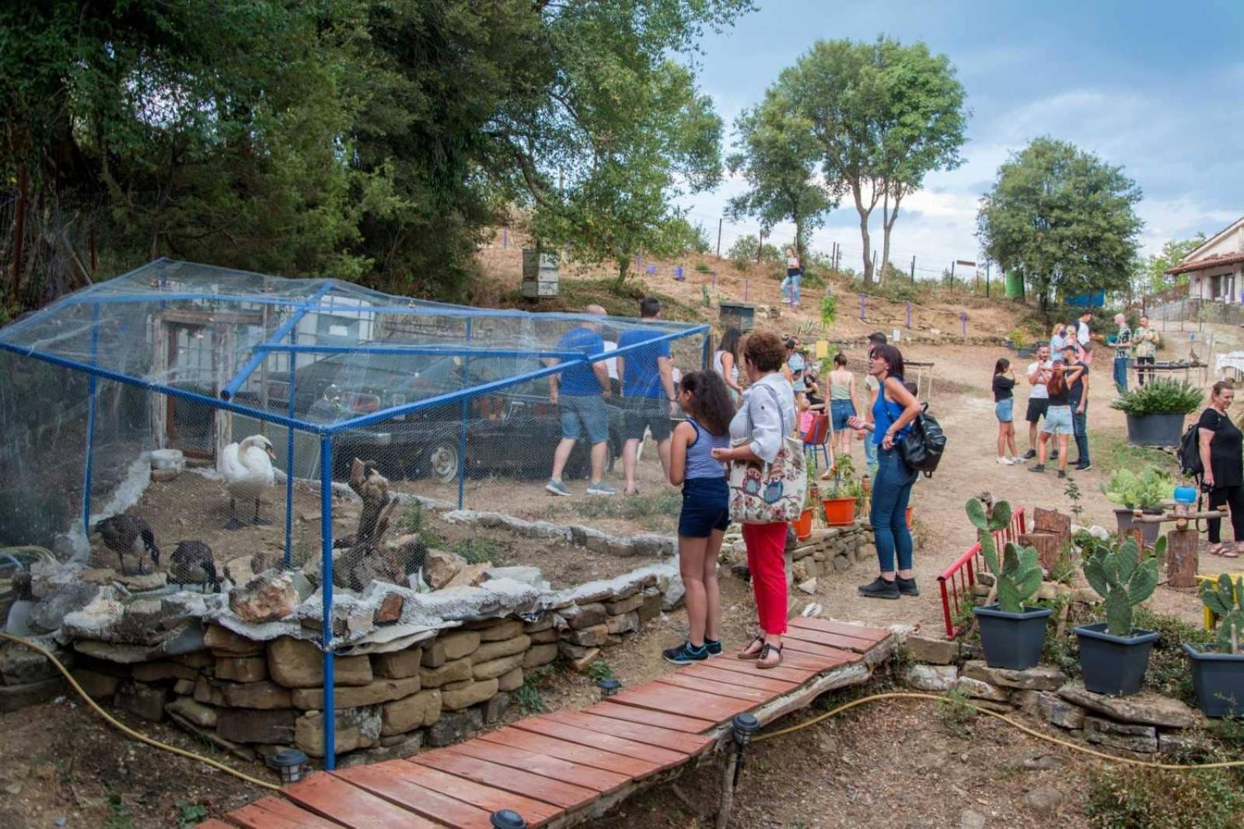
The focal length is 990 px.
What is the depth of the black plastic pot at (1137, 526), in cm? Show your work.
Edge pixels: (1116, 528), (1160, 528)
Actual size ~ 33.3 cm
Size in pixels = 1160 - 1116 = 44 px
Distance = focal length * actual size / size in pixels = 990 * 33.3 / 44 = 749.2 cm
